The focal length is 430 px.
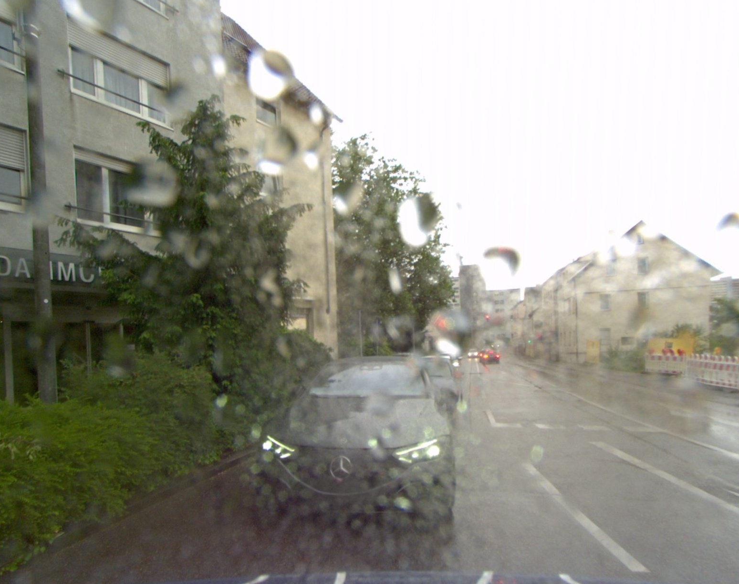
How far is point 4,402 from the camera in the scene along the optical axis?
9.23m

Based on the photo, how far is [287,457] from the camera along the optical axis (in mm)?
3631

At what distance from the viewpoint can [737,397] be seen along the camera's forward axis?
14535mm

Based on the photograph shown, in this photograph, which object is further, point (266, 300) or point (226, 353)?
point (266, 300)

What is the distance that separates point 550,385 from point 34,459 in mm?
19944

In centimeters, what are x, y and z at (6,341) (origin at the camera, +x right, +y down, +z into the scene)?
(-843, 113, 948)

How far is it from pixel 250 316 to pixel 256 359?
80 centimetres

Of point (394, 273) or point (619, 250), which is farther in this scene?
point (619, 250)

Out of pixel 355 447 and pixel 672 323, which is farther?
pixel 672 323

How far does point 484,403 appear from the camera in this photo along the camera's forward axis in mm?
13577

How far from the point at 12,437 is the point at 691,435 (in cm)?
4427

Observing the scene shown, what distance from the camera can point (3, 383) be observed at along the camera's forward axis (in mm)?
9287

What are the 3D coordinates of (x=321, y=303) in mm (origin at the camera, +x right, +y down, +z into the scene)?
(-2031, 541, 17978)

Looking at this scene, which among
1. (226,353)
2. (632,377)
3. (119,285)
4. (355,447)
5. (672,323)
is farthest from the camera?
(672,323)

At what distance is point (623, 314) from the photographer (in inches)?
1489

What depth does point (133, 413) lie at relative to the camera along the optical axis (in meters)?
4.83

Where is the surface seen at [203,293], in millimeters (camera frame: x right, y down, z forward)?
(-2514, 40, 6442)

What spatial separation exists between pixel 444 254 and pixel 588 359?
51.7ft

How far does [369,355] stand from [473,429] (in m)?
11.9

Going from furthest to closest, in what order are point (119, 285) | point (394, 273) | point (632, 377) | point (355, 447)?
1. point (394, 273)
2. point (632, 377)
3. point (119, 285)
4. point (355, 447)

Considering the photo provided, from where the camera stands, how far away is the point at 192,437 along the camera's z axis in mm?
5298

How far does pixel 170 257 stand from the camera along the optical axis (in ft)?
25.8

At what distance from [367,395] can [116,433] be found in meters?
3.84
